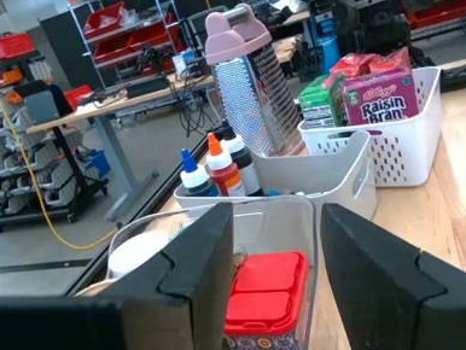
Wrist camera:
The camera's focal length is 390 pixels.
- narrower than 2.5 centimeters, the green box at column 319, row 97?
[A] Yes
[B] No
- B
